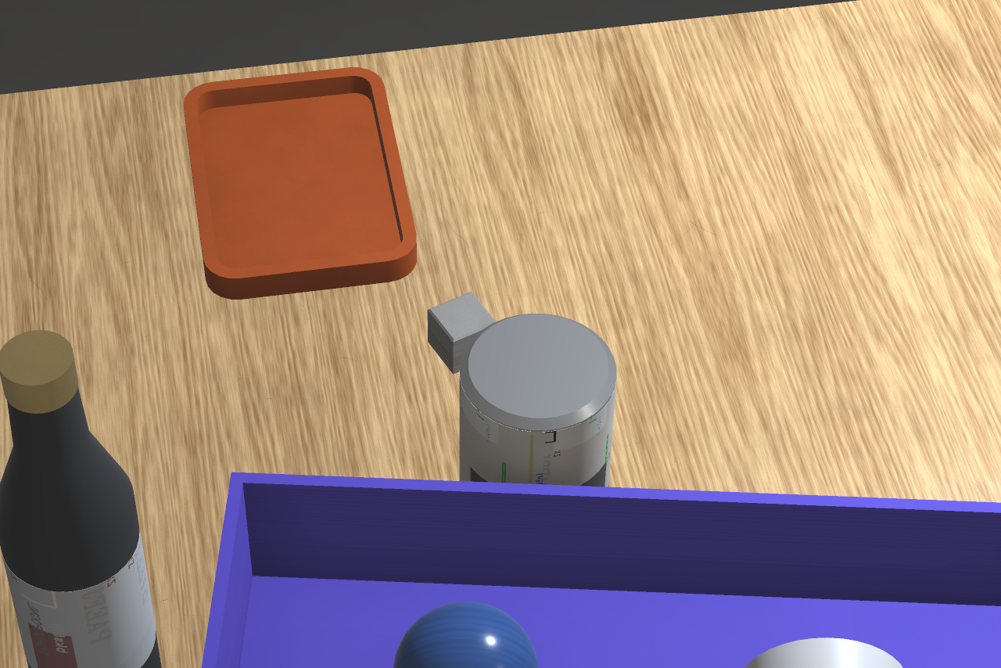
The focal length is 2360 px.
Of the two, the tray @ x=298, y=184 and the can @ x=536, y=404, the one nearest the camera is the can.
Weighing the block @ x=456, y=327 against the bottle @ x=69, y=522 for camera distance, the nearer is the bottle.
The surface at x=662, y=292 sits 1.29 m from the camera.
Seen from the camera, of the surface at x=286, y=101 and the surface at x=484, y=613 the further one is the surface at x=286, y=101.
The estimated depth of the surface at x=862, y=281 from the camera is 1.30 m.
